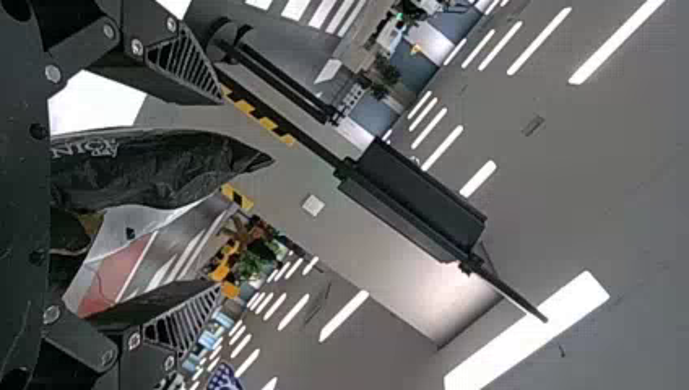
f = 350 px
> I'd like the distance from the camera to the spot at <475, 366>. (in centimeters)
238.0 cm
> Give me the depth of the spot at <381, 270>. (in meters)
2.594 m
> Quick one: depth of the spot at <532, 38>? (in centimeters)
593.4 cm
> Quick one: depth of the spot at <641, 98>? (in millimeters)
2668 mm
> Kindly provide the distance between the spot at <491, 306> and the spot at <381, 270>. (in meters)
0.878 m
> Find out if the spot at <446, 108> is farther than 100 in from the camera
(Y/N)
Y
